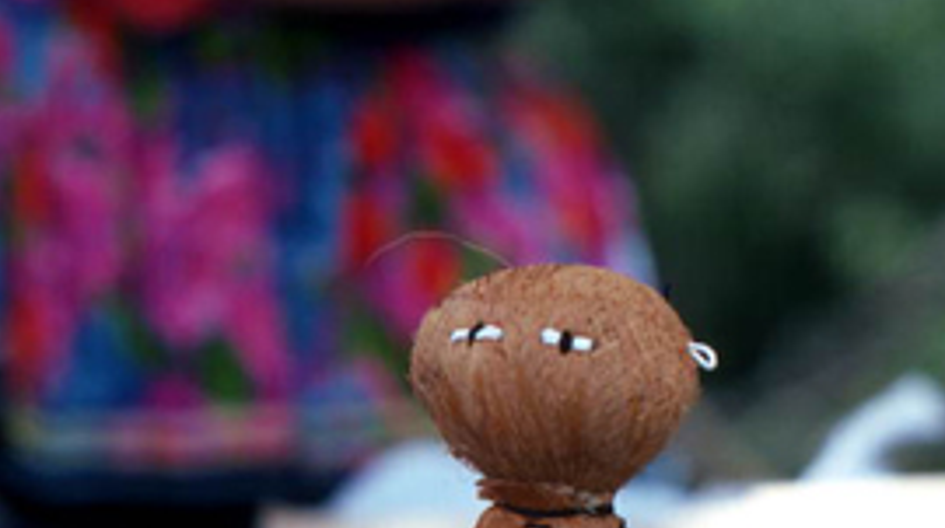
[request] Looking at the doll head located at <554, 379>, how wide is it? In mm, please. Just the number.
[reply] 56
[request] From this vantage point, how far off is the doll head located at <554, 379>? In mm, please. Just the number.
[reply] 678
